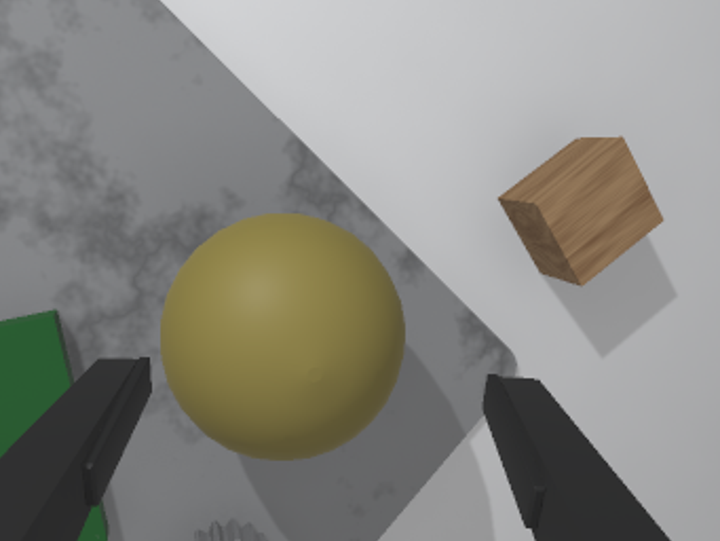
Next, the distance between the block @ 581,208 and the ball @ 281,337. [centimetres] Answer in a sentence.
The direct distance between the block @ 581,208 and the ball @ 281,337 works out to 11.3 centimetres.
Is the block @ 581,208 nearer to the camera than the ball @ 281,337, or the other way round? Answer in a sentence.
Of the ball @ 281,337 and the block @ 581,208, the shallower in depth is the ball.
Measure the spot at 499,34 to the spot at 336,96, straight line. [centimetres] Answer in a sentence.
In the real scene, the spot at 499,34 and the spot at 336,96 are separated by 5.9 centimetres, point to point.
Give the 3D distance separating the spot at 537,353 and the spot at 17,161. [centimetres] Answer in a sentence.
As the crow flies, the spot at 537,353 to the spot at 17,161 is 17.9 centimetres.
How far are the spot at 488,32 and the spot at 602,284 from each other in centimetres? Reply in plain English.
Straight-line distance, the spot at 488,32 to the spot at 602,284: 9.9 centimetres.
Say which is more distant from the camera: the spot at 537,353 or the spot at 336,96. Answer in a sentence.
Comparing how far the spot at 537,353 and the spot at 336,96 are from the camera, the farther is the spot at 537,353.
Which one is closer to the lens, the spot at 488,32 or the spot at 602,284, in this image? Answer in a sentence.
Of the spot at 488,32 and the spot at 602,284, nearest the camera position is the spot at 488,32.
